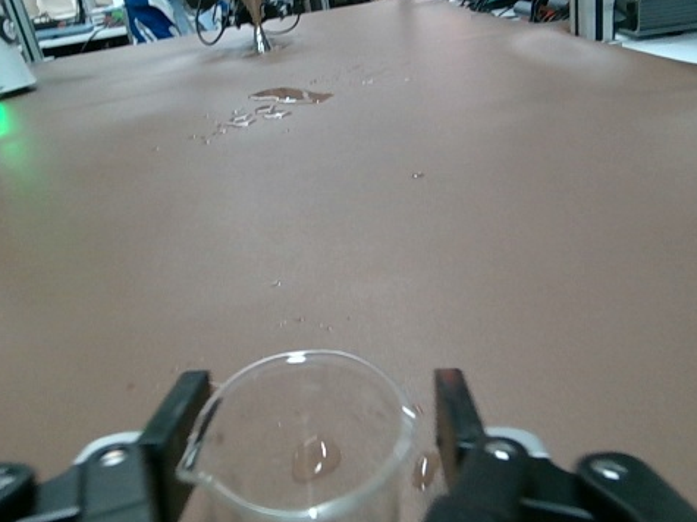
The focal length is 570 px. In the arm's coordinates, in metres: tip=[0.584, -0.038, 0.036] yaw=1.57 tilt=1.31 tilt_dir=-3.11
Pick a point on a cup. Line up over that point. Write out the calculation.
Cup: at (301, 445)
Where the gripper would land: (346, 494)
Error right in the picture ≈ -0.017 m
Error up in the picture ≈ 0.022 m
Picture right, in the arm's axes = (cos(yaw), sin(yaw)) = (cos(1.57), sin(1.57)) = (0.001, 1.000)
Picture up, in the arm's axes = (-sin(yaw), cos(yaw)) = (-1.000, 0.001)
Move = error right × picture right + error up × picture up = -0.017 × (0.001, 1.000) + 0.022 × (-1.000, 0.001) = (-0.022, -0.017) m
New position = tip + move = (0.584, -0.038) + (-0.022, -0.017) = (0.562, -0.055) m
Distance to move = √((-0.022)² + (-0.017)²) = 0.028 m
Already lined up (within 0.02 m)? 0.028 ≥ 0.02, so no
